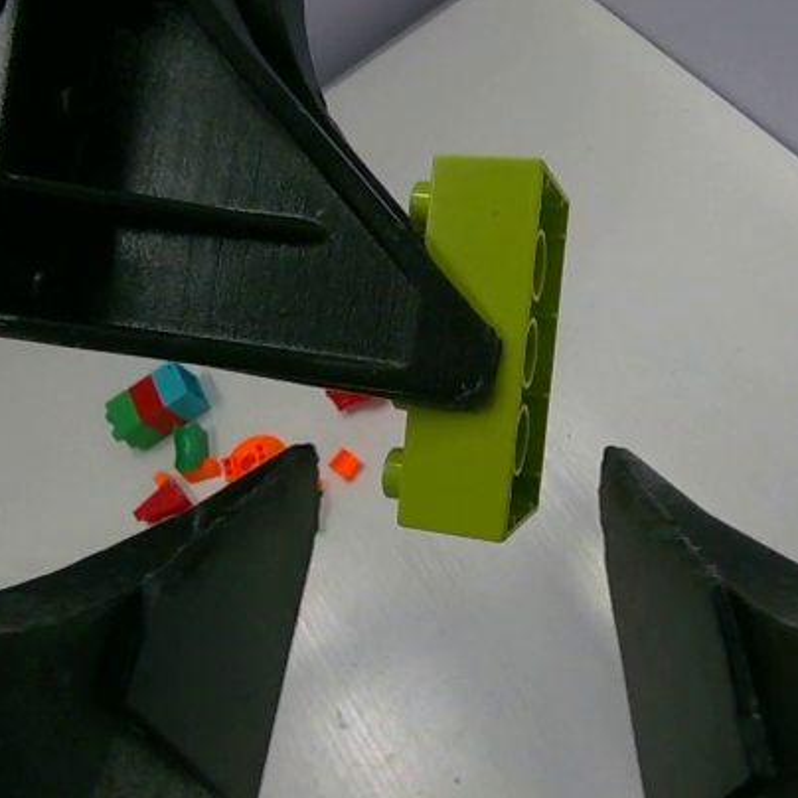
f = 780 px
- side offset the lime green lego at x=475, y=467: 0.4 cm to the right.
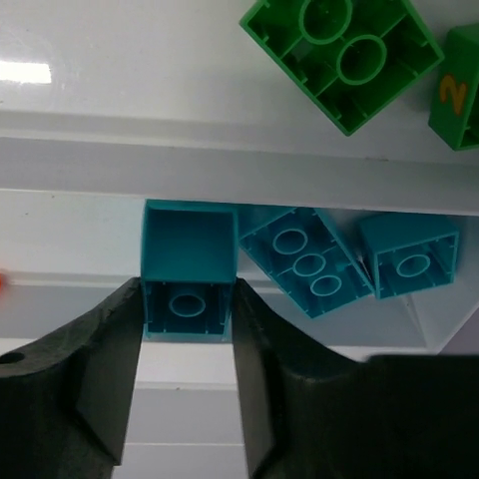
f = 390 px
- side offset the teal brick at x=188, y=249: 0.1 cm to the right.
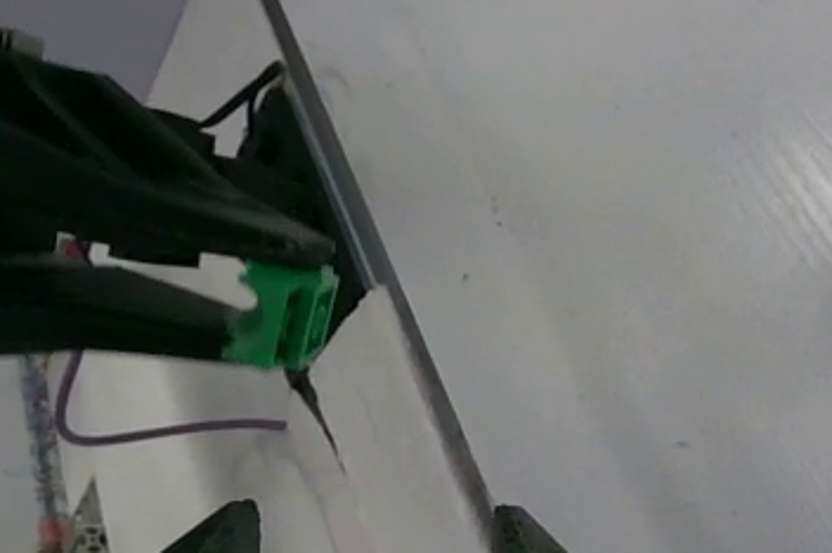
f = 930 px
- side offset the green lego at x=282, y=313: 1.8 cm to the left.
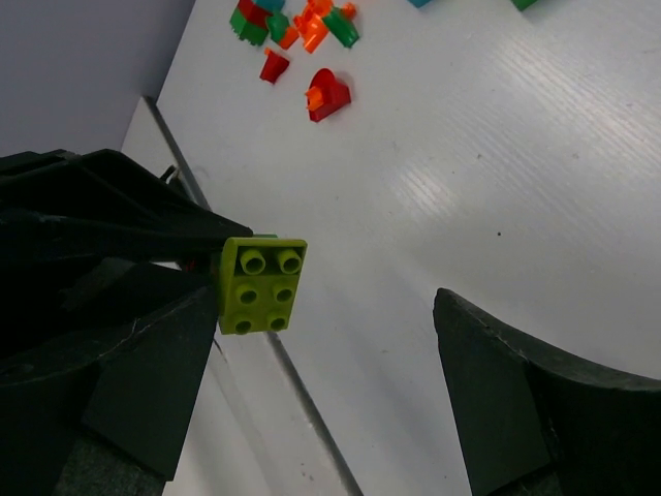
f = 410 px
- side offset the lime brick at x=260, y=284: 2.8 cm to the left.
